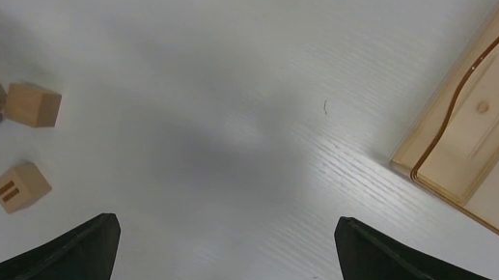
From the viewpoint of someone looking out from the camera, is the small wood block seen at x=32, y=106 on their left or right?
=> left
Nudging the small wood block seen at x=32, y=106 sideways with fingers on its left side in the camera's view: toward the gripper or away from the gripper?
=> toward the gripper
If the wrist turned the camera toward the pale tan tray seen at x=467, y=150, would it be turning right or left?
=> right
